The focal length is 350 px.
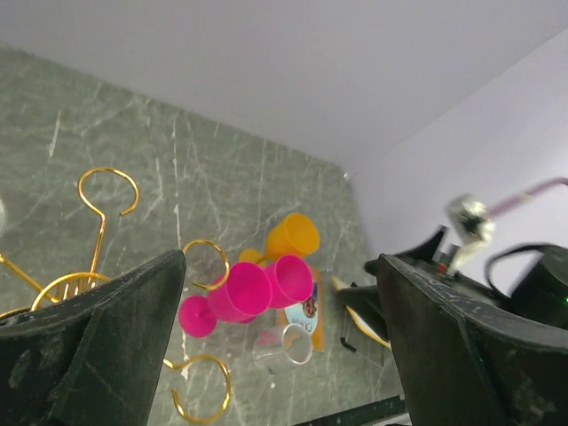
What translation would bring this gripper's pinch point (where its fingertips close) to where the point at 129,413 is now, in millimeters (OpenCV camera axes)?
(-46, 39, -49)

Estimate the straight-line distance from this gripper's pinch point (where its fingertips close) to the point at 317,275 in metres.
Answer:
0.732

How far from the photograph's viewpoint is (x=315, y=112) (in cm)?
92.1

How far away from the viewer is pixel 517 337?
0.207 feet

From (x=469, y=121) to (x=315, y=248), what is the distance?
1.977 feet

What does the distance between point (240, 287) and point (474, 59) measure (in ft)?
2.525

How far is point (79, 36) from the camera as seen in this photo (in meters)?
0.641

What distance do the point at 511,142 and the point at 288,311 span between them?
0.670 metres

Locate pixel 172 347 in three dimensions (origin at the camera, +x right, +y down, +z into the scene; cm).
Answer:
(-18.1, 21.6, 56.6)

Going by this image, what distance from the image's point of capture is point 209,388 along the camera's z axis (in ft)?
1.880

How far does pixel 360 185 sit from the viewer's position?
3.845 feet

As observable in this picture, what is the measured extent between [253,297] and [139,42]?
1.751 ft

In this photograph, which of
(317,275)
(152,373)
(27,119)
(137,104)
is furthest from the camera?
(317,275)

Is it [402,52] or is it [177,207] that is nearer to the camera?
[177,207]

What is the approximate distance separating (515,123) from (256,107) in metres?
0.633

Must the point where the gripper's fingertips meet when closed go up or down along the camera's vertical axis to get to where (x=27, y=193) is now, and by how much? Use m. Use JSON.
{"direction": "up", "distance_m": 0.052}

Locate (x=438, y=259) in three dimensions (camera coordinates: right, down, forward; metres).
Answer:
(0.159, 0.045, 0.354)

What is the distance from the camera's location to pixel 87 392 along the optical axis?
80 millimetres

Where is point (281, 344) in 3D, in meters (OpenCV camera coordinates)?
(-0.002, 0.184, 0.494)

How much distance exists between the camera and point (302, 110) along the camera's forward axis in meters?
0.910

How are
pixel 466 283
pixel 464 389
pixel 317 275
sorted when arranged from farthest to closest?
pixel 317 275 > pixel 466 283 > pixel 464 389

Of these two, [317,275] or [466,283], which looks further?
[317,275]

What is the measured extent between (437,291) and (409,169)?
1.012m

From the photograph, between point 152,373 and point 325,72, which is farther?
point 325,72

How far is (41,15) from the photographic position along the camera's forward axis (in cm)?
59.7

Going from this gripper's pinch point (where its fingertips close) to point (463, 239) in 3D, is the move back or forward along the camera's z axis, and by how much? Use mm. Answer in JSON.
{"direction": "forward", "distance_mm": 199}

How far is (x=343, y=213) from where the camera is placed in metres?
1.068
